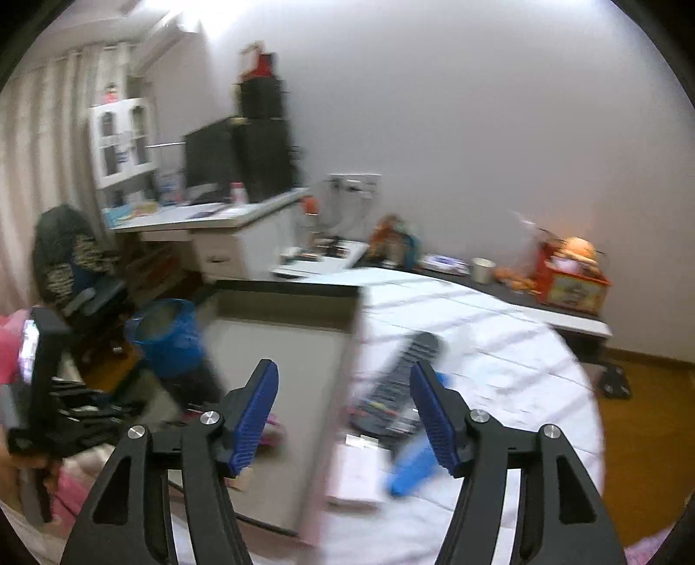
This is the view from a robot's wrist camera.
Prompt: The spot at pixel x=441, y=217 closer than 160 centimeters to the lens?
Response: yes

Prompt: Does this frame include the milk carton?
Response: no

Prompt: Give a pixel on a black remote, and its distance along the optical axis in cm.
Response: x=399, y=382, 26.6 centimeters

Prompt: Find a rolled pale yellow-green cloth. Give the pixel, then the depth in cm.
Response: no rolled pale yellow-green cloth in this image

